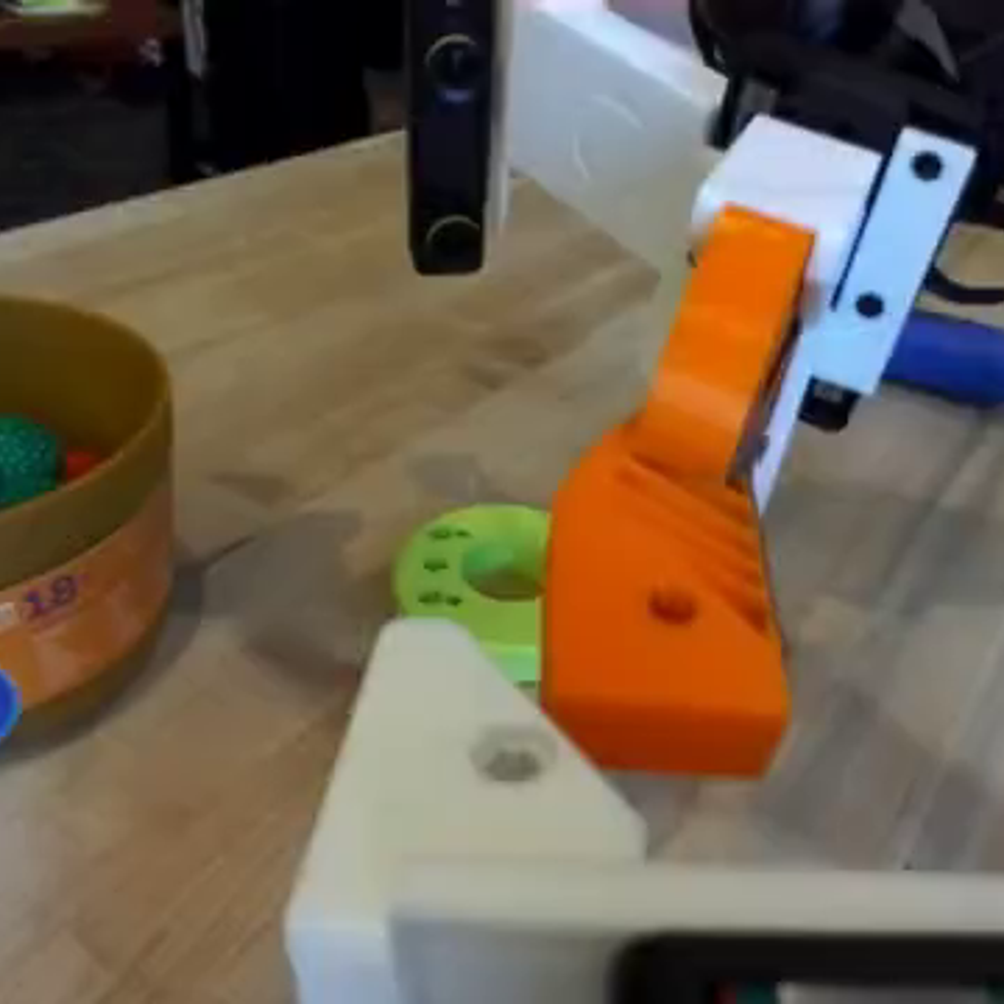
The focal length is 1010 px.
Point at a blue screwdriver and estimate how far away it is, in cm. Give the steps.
Position in the image: (966, 361)
Edge pixels: (974, 405), (999, 331)
Size in the image = √((999 − 974)² + (405 − 331)²) = 78 px
Real size ≈ 4.5 cm
Distance = focal length × real size ÷ size in the image = 1010 × 4.5 ÷ 78 = 58.3 cm
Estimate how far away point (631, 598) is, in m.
0.160
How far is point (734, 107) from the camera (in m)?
0.265
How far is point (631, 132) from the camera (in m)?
0.303
